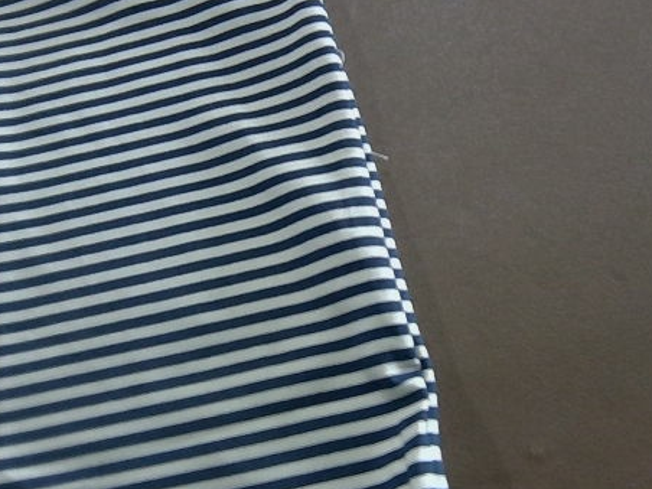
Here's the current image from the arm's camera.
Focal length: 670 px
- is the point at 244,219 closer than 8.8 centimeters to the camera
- No.
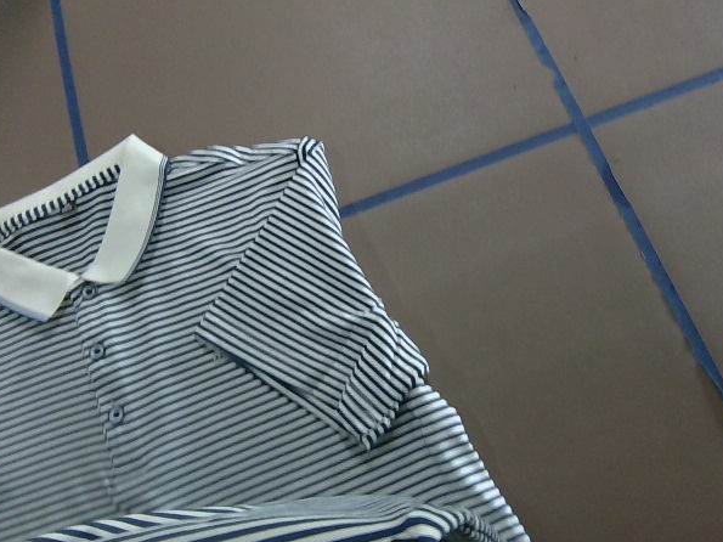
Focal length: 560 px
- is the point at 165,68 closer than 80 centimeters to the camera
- Yes.
